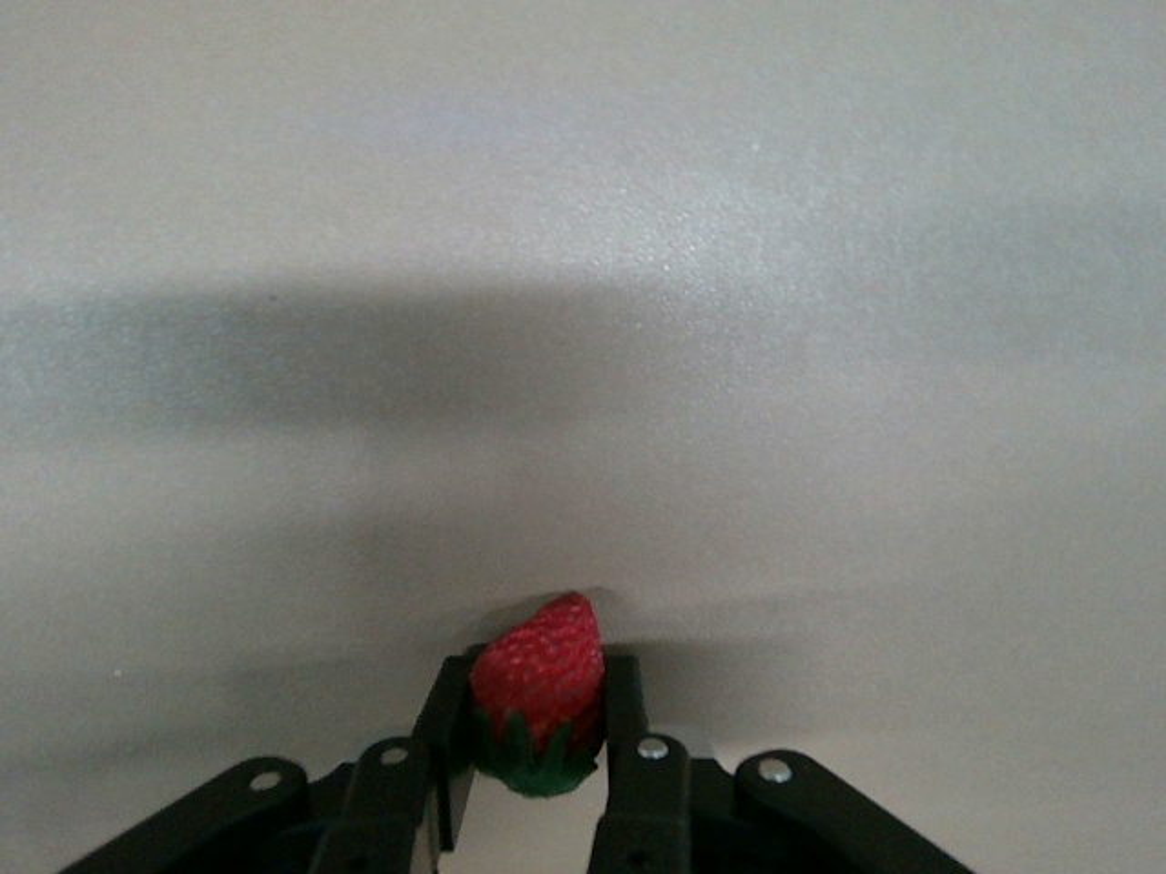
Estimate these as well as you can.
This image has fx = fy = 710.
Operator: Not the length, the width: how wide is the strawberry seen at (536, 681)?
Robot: 2.6 cm
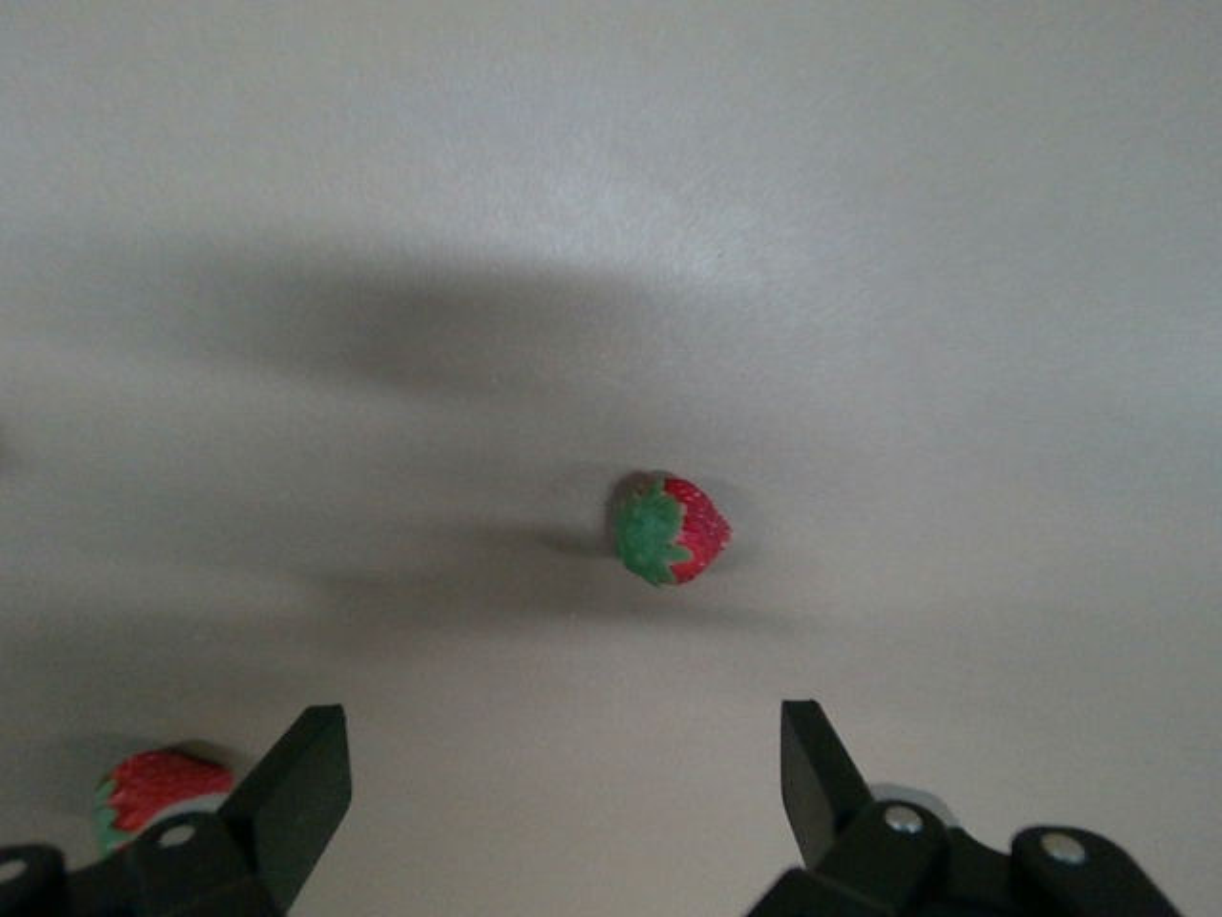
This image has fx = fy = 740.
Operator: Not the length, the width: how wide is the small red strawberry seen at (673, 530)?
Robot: 3.2 cm
